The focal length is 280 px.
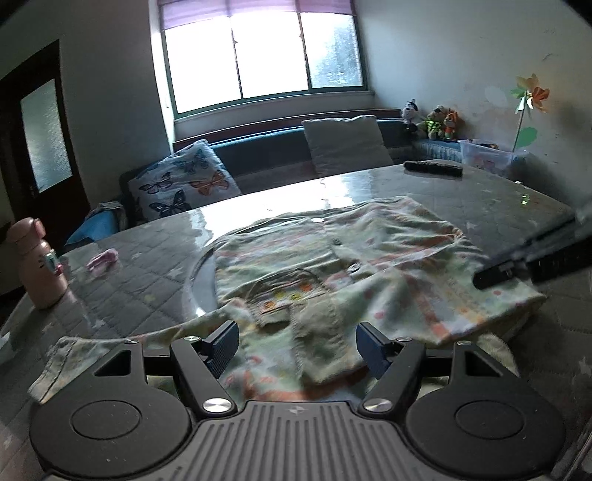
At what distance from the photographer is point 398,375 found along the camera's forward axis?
77 millimetres

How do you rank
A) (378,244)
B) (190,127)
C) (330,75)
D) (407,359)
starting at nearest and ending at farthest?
(407,359) → (378,244) → (190,127) → (330,75)

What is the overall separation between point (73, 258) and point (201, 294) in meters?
0.462

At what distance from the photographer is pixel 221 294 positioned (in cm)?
30.7

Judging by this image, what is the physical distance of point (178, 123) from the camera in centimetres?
218.6

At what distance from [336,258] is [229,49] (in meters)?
2.827

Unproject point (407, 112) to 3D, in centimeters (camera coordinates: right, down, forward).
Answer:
(95.3, -129.1, 203.7)

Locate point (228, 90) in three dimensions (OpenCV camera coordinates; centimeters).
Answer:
(-70.9, -169.1, 232.1)

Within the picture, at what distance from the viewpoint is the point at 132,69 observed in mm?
1369

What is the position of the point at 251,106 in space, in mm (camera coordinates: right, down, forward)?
(-453, -1475, 2334)

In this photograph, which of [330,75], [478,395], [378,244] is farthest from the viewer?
[330,75]

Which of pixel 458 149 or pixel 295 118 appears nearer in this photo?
pixel 458 149

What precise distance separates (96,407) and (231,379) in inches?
6.11

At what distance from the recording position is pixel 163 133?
66.95 inches

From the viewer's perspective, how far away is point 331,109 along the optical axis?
2.560 m

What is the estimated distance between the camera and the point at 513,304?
0.645 feet

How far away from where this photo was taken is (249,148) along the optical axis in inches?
71.75

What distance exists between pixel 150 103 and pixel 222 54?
1097 mm

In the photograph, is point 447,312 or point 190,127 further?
point 190,127

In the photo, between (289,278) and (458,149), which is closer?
(289,278)

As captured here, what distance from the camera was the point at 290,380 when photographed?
182mm

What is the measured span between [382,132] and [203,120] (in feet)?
5.322

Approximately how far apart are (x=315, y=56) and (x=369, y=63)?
0.606 meters
